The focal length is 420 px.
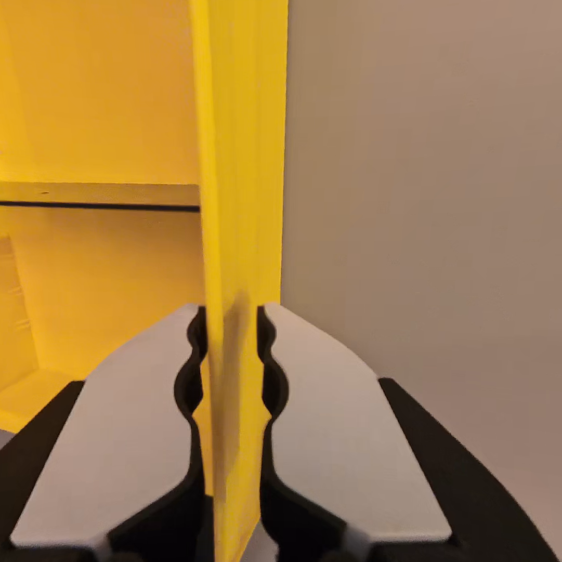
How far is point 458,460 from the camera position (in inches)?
3.01

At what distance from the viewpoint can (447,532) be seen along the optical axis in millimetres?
63

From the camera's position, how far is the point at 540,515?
20.6 cm

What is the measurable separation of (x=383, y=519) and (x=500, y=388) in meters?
0.156

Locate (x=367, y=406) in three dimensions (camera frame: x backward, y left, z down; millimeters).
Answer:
(-89, -18, 27)

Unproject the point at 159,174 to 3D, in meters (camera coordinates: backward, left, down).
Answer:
(-0.215, 0.063, -0.052)

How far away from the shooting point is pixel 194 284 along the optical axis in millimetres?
227

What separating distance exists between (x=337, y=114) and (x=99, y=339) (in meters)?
0.191

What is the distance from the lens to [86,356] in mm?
268

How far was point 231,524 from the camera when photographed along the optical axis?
0.155 m

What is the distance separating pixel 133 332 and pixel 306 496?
20.7cm

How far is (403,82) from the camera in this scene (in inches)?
7.05

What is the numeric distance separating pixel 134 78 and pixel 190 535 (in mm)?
204

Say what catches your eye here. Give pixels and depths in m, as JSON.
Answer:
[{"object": "yellow bin", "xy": [240, 51], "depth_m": 0.126}, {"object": "black divider", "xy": [19, 195], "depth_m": 0.181}]

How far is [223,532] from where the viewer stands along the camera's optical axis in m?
0.150
